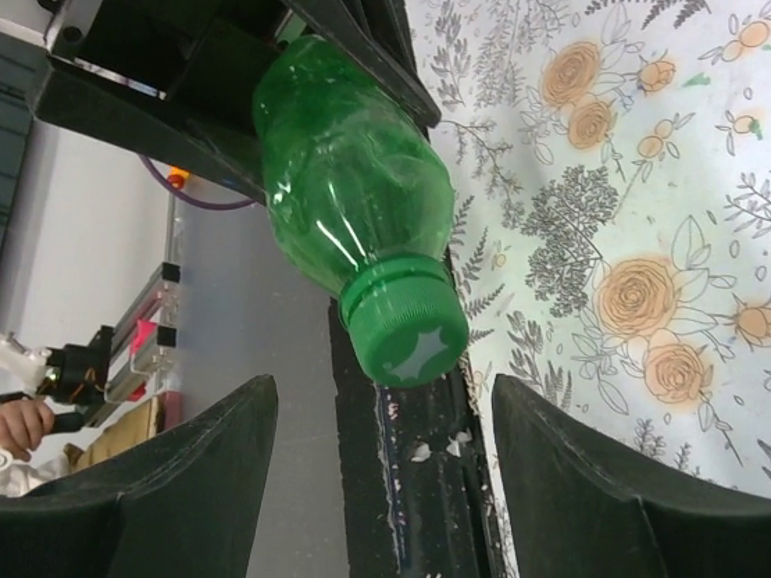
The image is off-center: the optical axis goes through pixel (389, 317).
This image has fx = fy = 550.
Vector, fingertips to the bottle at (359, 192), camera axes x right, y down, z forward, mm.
-7, -54, 4
